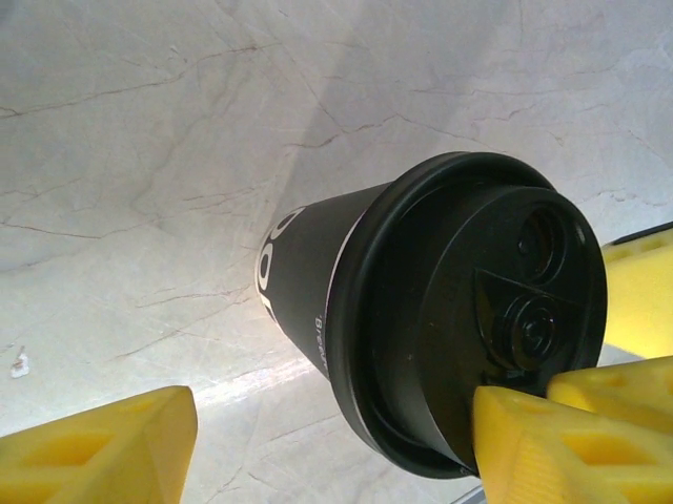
nearest pick (the point at x=444, y=101, the point at x=536, y=273) = The point at x=536, y=273
proximity winner the point at x=366, y=228 vs the point at x=353, y=146 = The point at x=366, y=228
distance from camera to the point at x=329, y=475 = 223 mm
the point at x=322, y=454 z distance from camera = 219 mm
the point at x=294, y=75 distance from viewpoint = 195 mm
point-to-point distance the point at x=536, y=273–the point at x=294, y=75 = 146 mm
